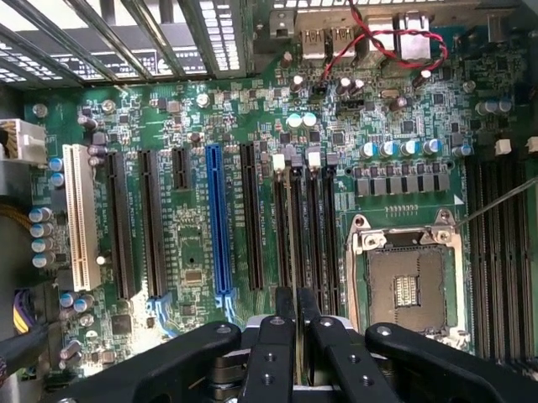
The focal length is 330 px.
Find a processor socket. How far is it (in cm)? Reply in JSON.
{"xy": [408, 285], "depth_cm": 21.4}
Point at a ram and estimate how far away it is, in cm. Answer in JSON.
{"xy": [292, 245], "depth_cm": 20.9}
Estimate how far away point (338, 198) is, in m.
0.213
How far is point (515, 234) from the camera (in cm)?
21.7
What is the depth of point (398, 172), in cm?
21.3
